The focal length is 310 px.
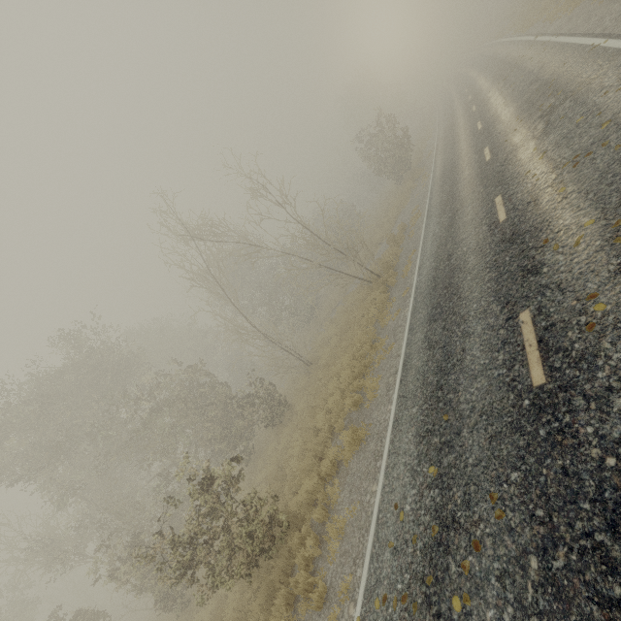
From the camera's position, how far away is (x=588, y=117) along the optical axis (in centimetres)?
688

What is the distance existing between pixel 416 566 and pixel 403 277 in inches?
408

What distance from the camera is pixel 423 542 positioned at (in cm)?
445

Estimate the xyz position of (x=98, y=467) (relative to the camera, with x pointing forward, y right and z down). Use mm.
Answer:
(16016, -10936, 8083)

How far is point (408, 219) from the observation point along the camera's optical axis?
1905 centimetres

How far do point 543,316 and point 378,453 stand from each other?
453cm

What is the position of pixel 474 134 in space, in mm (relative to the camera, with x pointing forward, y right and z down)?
(14891, 7887, -8446)

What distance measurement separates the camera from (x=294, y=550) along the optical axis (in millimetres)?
7660

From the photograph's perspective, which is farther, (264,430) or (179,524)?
(264,430)

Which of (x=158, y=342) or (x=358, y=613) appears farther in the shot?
(x=158, y=342)

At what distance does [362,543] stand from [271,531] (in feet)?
10.5

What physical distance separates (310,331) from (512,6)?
34709 mm

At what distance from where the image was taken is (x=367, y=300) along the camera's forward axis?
1641 centimetres

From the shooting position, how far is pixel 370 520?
6121mm

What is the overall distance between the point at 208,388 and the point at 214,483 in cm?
991

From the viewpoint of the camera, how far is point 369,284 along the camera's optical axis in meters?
15.9

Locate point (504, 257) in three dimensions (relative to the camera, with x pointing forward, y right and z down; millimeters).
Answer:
(6645, 4142, -1132)

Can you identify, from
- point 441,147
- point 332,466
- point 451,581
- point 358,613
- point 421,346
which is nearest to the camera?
point 451,581

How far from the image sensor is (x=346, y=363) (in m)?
12.1

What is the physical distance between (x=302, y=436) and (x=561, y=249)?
1054 centimetres

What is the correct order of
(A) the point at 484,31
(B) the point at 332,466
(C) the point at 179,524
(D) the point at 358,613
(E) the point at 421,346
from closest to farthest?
1. (D) the point at 358,613
2. (E) the point at 421,346
3. (B) the point at 332,466
4. (C) the point at 179,524
5. (A) the point at 484,31

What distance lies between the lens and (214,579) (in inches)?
297
